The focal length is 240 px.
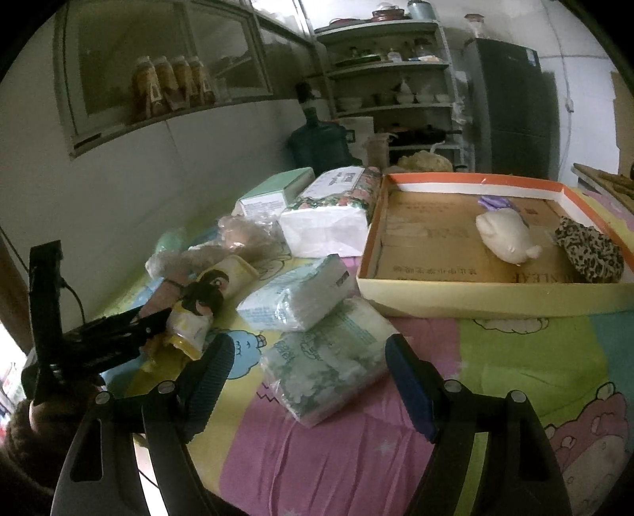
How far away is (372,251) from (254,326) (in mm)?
111

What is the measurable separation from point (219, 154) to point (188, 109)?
0.173 metres

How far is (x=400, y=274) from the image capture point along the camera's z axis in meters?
0.193

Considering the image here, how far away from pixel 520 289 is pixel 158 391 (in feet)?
0.623

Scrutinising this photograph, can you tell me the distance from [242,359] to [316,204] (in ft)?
0.471

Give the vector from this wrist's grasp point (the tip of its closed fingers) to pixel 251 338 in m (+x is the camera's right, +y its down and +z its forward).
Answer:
(-0.049, 0.016, 0.053)

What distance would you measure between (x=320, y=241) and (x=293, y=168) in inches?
36.45

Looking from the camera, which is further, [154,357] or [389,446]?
[154,357]

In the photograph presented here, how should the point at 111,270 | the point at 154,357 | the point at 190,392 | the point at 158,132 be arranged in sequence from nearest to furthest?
the point at 190,392 → the point at 154,357 → the point at 111,270 → the point at 158,132

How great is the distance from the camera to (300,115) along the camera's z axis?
1.101 m

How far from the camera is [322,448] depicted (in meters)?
0.102

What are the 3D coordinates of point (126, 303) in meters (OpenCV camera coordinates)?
(-0.277, 0.049, 0.287)

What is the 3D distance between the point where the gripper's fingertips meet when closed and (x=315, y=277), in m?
0.035

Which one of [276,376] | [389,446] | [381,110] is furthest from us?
[381,110]

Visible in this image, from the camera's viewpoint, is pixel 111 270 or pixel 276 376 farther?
pixel 111 270

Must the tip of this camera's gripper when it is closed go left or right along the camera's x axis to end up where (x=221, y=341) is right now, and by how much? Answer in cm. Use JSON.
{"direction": "left", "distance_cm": 4.3}

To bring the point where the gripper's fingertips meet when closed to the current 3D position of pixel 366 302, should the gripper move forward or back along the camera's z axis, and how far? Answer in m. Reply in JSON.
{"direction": "forward", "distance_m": 0.026}

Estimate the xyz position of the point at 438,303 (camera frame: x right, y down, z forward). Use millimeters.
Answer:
(81, 21, 141)

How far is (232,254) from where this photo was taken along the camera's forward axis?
0.254 meters

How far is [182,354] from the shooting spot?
182 mm

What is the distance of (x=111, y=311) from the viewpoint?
282 mm

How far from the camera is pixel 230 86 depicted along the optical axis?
2.397 ft

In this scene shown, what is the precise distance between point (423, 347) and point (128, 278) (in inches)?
18.43

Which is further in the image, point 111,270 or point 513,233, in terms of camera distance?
point 111,270

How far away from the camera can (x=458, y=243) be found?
0.669 feet

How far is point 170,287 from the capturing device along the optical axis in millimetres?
211

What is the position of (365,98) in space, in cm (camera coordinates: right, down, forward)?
(44.5, -143.8, 163.3)
